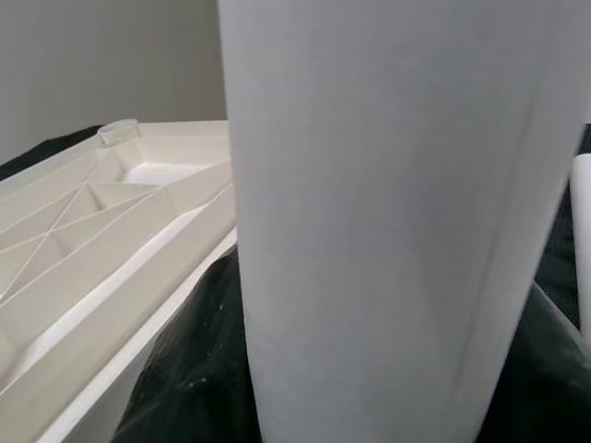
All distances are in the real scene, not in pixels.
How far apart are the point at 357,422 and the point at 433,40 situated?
1.82 inches

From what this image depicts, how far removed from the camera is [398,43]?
0.145 feet

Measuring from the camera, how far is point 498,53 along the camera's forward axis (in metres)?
0.04

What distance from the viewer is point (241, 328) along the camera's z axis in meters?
0.06

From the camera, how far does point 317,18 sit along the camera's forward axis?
1.78 inches

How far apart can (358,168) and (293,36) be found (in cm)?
1.7

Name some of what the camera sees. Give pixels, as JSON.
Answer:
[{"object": "leg", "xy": [394, 197]}]

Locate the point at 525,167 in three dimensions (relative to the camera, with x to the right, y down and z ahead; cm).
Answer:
(2.8, -0.7, 5.2)

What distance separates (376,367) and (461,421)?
0.01 meters

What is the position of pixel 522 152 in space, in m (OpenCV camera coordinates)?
(0.027, -0.008, 0.050)

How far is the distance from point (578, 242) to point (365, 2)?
11.86 inches

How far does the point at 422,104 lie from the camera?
0.05m

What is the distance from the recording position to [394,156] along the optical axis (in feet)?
0.16

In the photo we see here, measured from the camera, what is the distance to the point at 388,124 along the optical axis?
0.157ft

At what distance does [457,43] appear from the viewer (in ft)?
0.14
